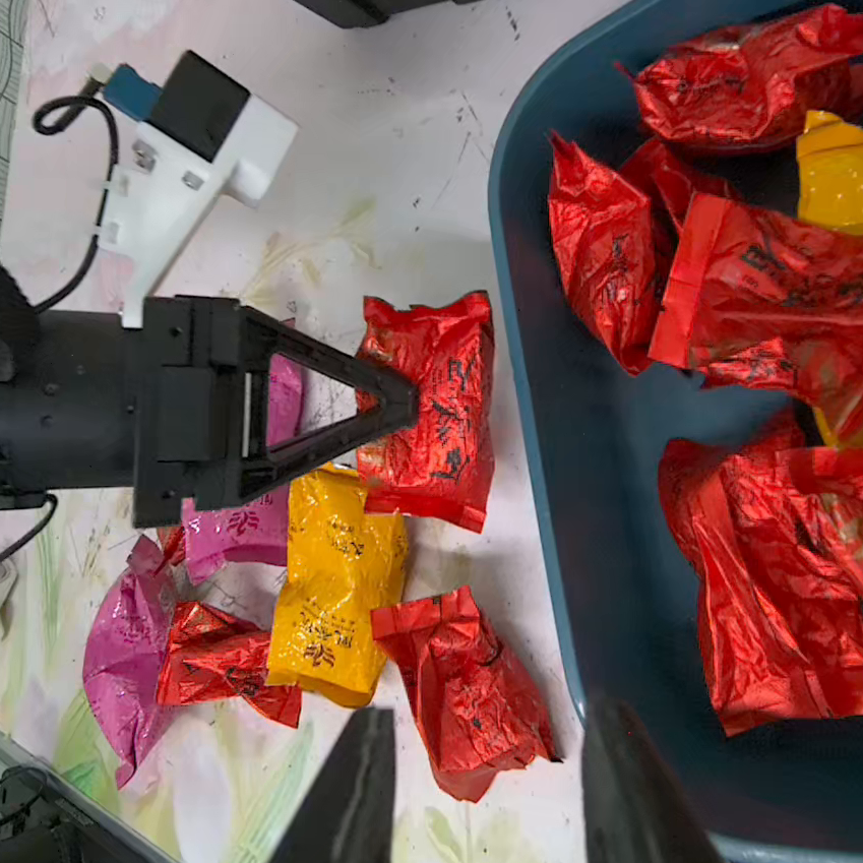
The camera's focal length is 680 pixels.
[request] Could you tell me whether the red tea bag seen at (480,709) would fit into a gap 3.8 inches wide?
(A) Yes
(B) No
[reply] (A) Yes
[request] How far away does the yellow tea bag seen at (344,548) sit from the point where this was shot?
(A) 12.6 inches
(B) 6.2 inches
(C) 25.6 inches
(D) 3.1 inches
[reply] (A) 12.6 inches
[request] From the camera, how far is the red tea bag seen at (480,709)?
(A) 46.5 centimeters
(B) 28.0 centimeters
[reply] (B) 28.0 centimeters
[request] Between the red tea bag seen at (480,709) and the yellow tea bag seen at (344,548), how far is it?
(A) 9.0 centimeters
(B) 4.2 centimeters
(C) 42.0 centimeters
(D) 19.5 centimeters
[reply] (A) 9.0 centimeters
